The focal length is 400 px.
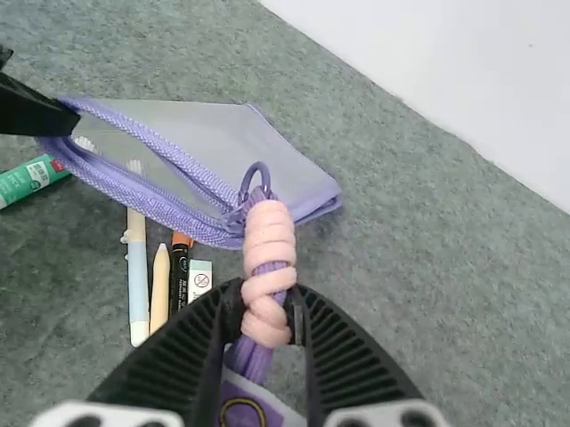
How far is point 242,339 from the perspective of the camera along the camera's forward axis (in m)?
0.117

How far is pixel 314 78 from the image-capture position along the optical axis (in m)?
0.469

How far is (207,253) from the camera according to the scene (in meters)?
0.306

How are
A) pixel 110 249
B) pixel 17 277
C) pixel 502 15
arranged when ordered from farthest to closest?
1. pixel 502 15
2. pixel 110 249
3. pixel 17 277

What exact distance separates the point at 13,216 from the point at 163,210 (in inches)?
5.90

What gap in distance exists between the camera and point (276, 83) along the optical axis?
1.444ft

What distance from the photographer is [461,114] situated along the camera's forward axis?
498 millimetres

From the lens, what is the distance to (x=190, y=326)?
3.94 inches

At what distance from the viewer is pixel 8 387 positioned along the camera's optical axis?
0.223 metres

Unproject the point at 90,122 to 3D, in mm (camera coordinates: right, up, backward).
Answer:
(-166, 75, -328)

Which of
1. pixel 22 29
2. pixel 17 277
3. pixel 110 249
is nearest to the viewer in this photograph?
pixel 17 277

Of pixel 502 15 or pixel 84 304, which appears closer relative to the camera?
pixel 84 304

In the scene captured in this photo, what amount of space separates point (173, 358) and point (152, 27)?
1.349 feet

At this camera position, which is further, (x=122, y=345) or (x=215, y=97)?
(x=215, y=97)

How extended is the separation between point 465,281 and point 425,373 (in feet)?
0.362

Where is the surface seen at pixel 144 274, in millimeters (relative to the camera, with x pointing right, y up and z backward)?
(-102, -41, -274)

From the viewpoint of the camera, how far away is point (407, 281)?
0.364 m

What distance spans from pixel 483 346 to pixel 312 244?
17.8 cm

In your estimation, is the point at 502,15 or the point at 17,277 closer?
the point at 17,277

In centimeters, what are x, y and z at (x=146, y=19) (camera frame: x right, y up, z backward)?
(-15.2, 20.1, -41.6)

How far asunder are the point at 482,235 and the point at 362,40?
26.8 cm

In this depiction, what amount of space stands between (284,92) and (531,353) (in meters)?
0.354

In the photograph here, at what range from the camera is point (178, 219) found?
19.1 centimetres
